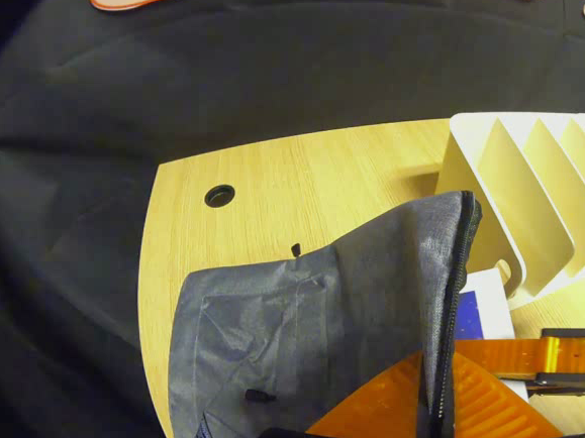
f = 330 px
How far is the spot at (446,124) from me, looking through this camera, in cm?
About 65.7 centimeters from the camera.
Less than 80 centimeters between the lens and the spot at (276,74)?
Yes
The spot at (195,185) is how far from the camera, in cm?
About 62.4 centimeters.
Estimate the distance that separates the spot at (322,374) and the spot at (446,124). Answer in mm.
Close to 646 millimeters.
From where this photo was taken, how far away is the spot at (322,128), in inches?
25.9 inches from the camera.
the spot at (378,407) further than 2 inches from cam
Yes
